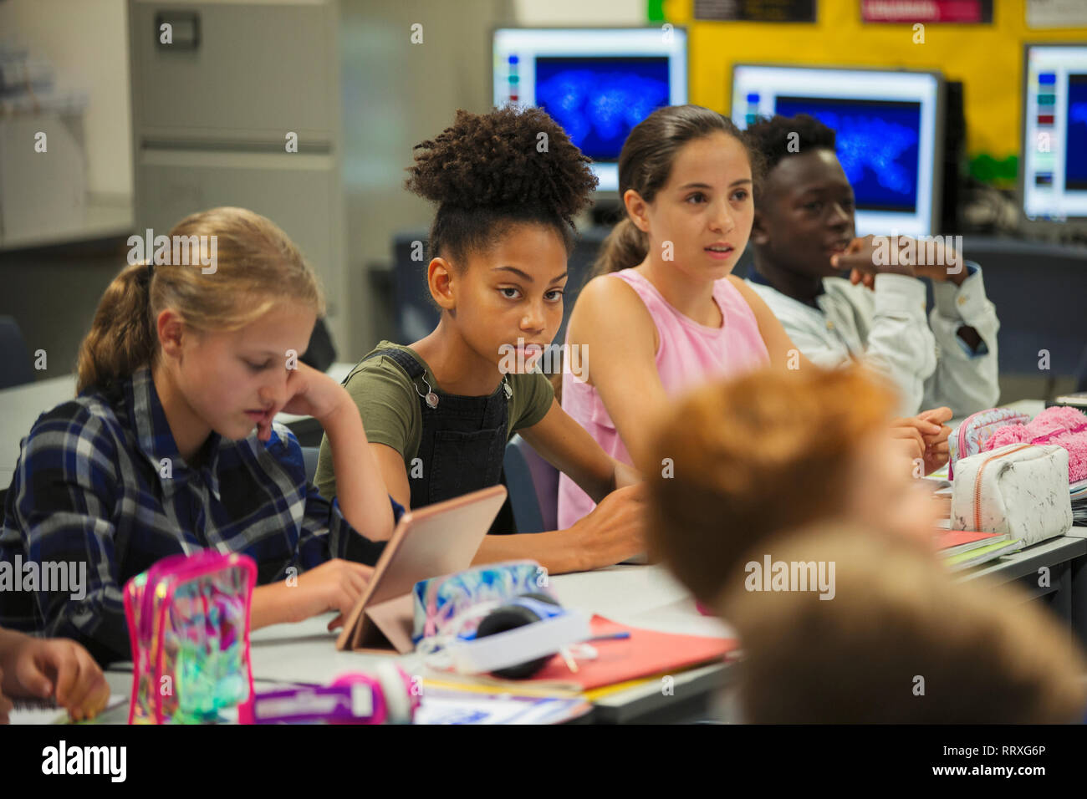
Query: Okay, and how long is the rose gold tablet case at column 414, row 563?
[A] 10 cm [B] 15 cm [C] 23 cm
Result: C
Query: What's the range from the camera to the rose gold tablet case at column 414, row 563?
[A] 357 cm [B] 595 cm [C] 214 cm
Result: C
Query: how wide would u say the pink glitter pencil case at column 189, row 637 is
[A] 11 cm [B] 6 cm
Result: A
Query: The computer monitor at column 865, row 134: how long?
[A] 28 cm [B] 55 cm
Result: B
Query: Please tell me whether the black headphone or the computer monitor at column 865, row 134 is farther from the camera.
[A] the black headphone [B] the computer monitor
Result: B
